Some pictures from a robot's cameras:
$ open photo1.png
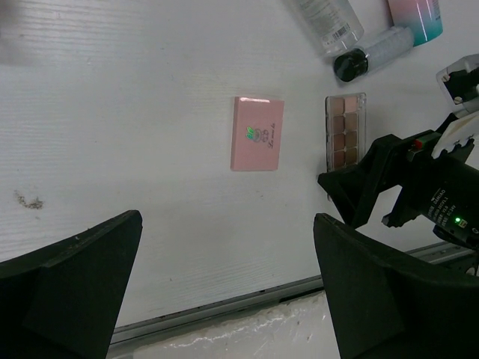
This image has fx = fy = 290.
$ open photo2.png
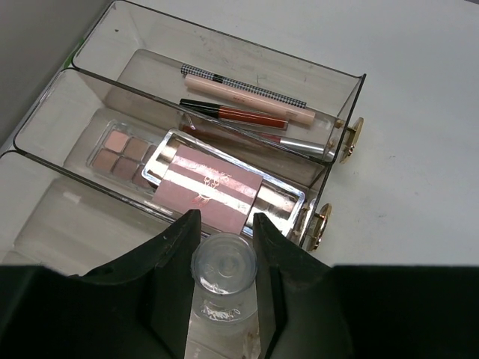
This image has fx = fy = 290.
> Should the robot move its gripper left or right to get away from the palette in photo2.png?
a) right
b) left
a
